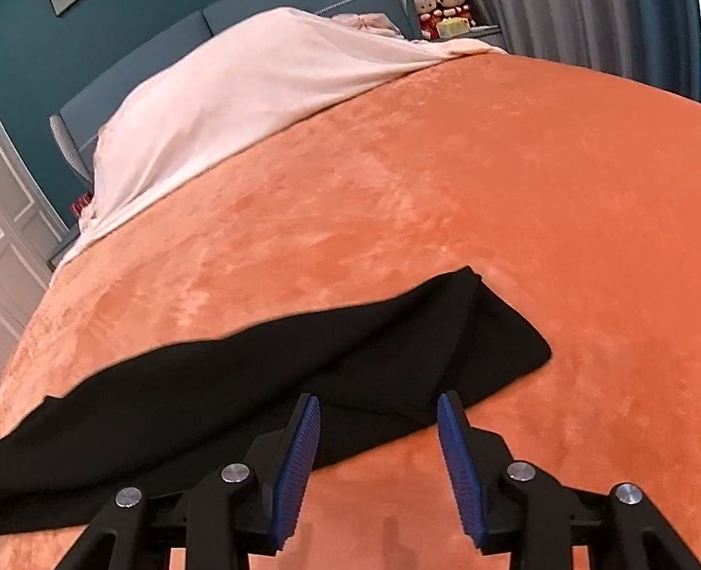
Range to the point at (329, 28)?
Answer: 95.9 cm, roughly.
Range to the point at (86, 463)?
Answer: 30.0 cm, roughly.
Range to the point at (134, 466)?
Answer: 27.6 cm, roughly.
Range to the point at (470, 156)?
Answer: 46.8 cm, roughly.
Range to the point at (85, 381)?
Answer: 40.1 cm, roughly.
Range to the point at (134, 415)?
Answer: 33.1 cm, roughly.
